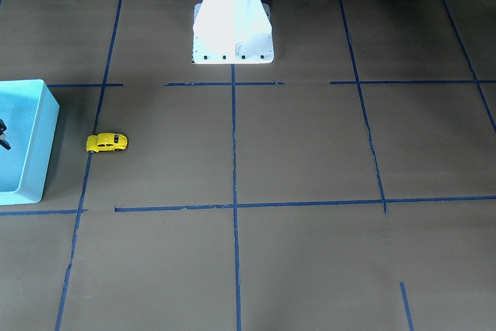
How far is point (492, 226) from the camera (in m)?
0.844
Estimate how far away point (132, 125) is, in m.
0.920
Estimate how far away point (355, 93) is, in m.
1.007
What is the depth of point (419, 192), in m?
0.874
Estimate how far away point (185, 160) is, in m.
0.880
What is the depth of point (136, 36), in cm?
106.0
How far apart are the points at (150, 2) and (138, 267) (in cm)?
90.4
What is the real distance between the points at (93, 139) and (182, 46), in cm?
42.3
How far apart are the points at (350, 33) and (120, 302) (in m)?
1.077
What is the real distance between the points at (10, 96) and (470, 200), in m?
1.321
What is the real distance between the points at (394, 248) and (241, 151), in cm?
47.7
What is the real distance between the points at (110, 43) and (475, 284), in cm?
125.6
